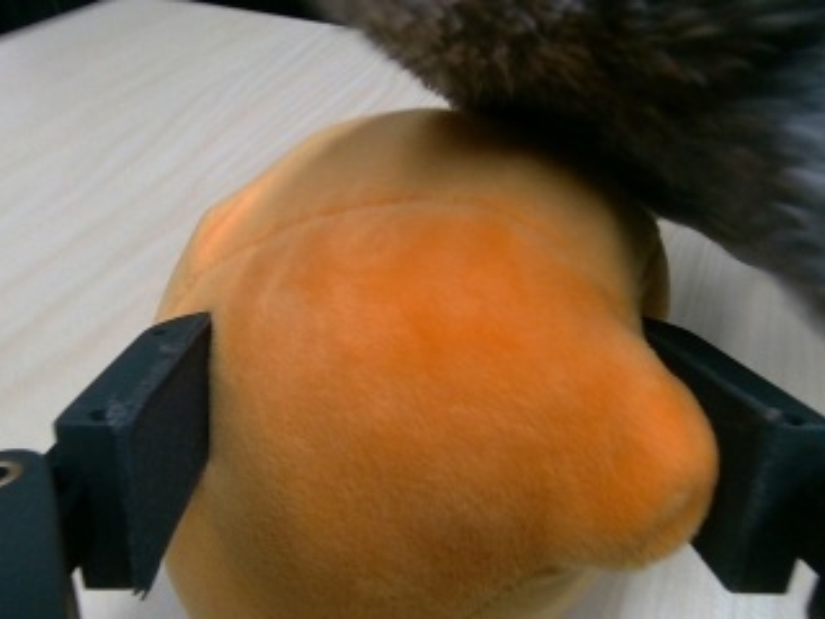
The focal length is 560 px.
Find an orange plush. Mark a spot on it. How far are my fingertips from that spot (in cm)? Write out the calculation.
Where the fingertips would meet: at (408, 346), depth ≈ 11.4 cm
Orange plush: at (462, 442), depth ≈ 6.7 cm
Forward = object depth − fingertip depth = 6.7 − 11.4 = -4.7 cm
Right of the fingertips ≈ 0.3 cm
Down from the fingertips ≈ 0.8 cm
Straight-line distance = √(forward² + right² + down²) = √((-4.7)² + 0.3² + 0.8²) = 4.8 cm
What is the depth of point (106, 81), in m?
0.402
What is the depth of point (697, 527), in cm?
6.8
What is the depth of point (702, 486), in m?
0.065
